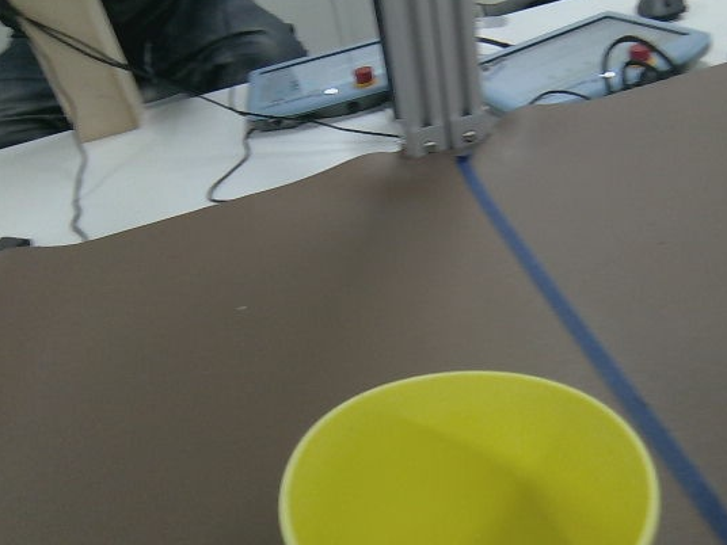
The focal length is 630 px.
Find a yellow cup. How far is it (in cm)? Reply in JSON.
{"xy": [460, 502], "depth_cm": 15.9}
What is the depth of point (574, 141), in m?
0.486
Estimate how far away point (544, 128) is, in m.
0.513
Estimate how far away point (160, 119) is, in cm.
103.4
